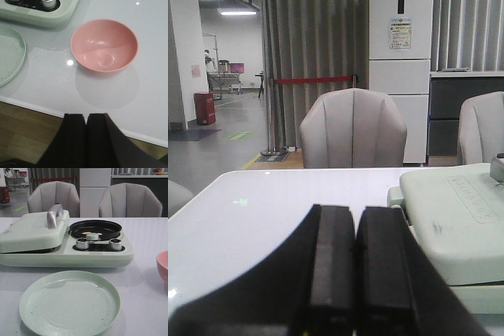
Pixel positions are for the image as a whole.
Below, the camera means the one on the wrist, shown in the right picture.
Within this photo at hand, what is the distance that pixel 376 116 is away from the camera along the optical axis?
160.4 cm

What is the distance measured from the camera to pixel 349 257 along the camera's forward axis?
0.088 meters

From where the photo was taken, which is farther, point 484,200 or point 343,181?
point 343,181

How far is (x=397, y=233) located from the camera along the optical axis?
9.8 centimetres

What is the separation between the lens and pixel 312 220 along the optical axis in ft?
0.345

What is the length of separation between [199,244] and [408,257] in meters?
0.566

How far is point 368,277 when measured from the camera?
0.079m

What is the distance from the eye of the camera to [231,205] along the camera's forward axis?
29.32 inches

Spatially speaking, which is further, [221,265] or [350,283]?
[221,265]

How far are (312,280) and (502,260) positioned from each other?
0.317m

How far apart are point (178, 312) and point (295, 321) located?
2.1 cm

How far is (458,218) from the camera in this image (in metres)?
0.404

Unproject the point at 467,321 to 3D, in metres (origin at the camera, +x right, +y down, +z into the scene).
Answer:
(0.025, 0.030, 0.067)

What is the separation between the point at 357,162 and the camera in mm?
1694

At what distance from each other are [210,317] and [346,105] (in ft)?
5.265

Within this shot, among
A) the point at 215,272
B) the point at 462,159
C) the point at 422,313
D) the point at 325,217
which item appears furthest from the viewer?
the point at 462,159

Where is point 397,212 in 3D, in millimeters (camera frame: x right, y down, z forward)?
(20, 14, 110)

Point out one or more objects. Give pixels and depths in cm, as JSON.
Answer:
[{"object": "lid", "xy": [483, 224], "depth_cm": 38.6}]
